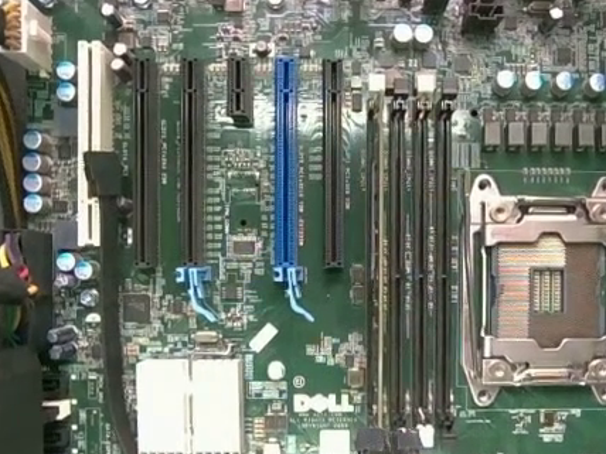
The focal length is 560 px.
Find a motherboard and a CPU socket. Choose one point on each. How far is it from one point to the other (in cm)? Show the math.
Motherboard: at (380, 159), depth ≈ 24.5 cm
CPU socket: at (547, 260), depth ≈ 24.7 cm
Offset across the image ≈ 8.7 cm
Depth offset = 24.7 − 24.5 = 0.2 cm
Total distance = √(offset across the image² + depth offset²) = √(8.7² + 0.2²) = 8.7 cm
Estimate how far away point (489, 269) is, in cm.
24.7
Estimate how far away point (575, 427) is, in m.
0.251
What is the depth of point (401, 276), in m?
0.246
